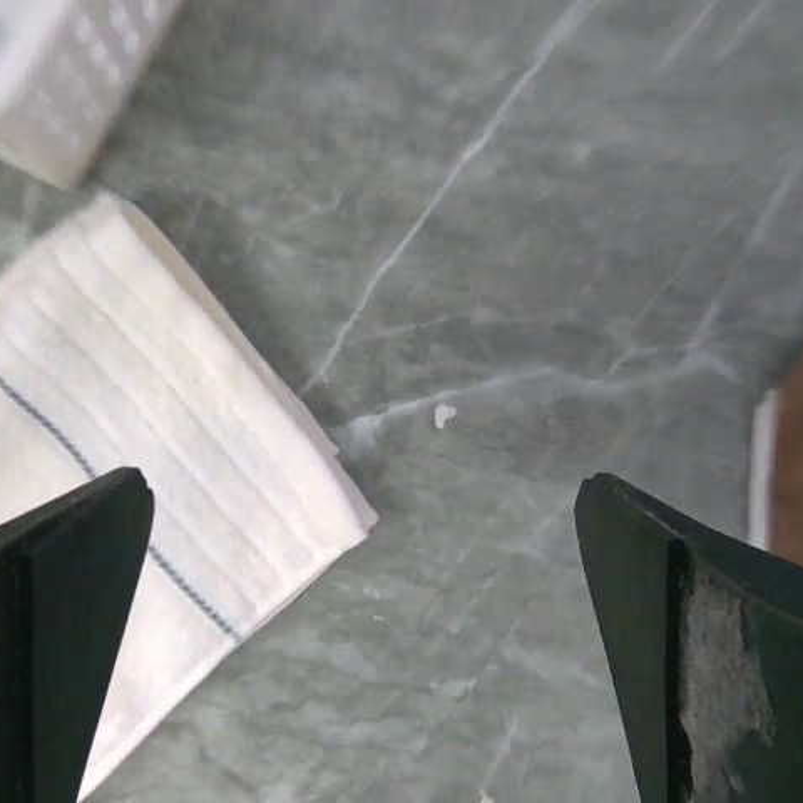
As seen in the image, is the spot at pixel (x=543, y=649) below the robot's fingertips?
Yes.
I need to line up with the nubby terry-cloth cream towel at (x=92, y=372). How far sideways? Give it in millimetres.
Left 106 millimeters.
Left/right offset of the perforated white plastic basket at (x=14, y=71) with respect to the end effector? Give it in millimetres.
Left 101 millimeters.
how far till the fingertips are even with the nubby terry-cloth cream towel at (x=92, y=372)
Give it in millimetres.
About 100 millimeters.
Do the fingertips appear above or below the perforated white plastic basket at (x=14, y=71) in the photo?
Below.
